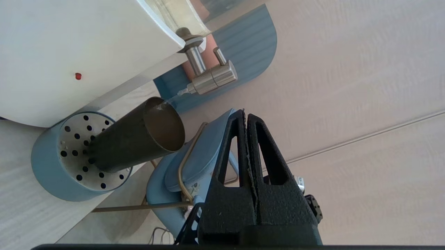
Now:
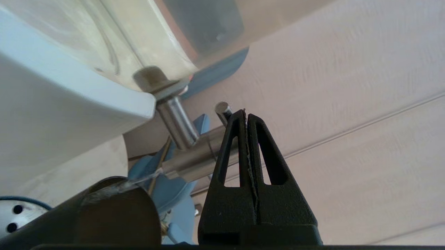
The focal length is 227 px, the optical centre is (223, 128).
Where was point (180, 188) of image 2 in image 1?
[205, 163]
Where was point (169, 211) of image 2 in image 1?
[195, 185]
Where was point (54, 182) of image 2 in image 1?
hidden
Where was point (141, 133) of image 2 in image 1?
hidden
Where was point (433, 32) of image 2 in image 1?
out of view
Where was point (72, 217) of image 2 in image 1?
[141, 109]
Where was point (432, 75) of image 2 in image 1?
out of view
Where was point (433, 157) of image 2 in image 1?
out of view
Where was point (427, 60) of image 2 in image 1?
out of view
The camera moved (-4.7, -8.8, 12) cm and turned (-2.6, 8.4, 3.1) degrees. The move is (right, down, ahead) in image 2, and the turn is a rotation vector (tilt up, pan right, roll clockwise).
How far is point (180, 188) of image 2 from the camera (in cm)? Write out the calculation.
Same point in image 1: (205, 163)
Lens distortion: small
With the camera's turn undone = (205, 163) rotated by (2.6, -8.4, -3.1) degrees = (173, 155)
Disparity in y = 155 − 188 = -33 px
Pixels from centre = 155 − 128 = 27 px
Depth = (focal length × move down − pixels from centre × move ahead) / disparity = (227 × (-8.8) − 27 × 12) / (-33) = (-1997.6 − 324) / (-33) = -2321.6 / (-33) = 70.4 cm
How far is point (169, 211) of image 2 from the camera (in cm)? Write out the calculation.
Same point in image 1: (195, 185)
Lens distortion: small
With the camera's turn undone = (195, 185) rotated by (2.6, -8.4, -3.1) degrees = (164, 178)
Disparity in y = 178 − 211 = -33 px
Pixels from centre = 178 − 128 = 50 px
Depth = (focal length × move down − pixels from centre × move ahead) / disparity = (227 × (-8.8) − 50 × 12) / (-33) = (-1997.6 − 600) / (-33) = -2597.6 / (-33) = 78.7 cm
